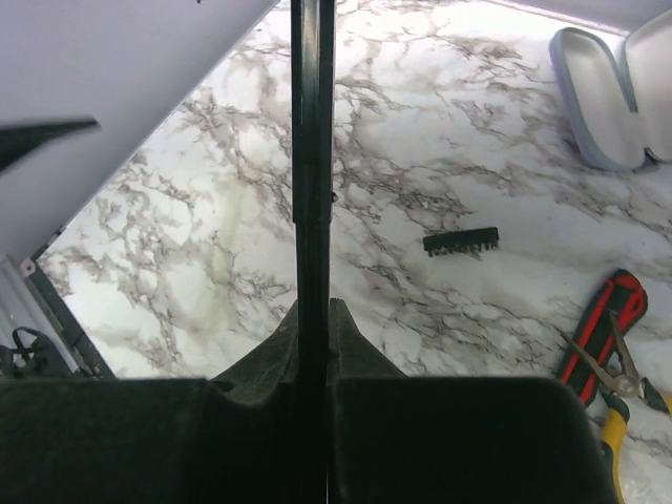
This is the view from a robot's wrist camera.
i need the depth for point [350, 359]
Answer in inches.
Around 3.5 inches.

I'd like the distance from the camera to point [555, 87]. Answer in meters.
That's 0.485 meters.

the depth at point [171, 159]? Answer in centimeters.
Close to 64.4 centimeters.

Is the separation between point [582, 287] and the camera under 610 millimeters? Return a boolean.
True

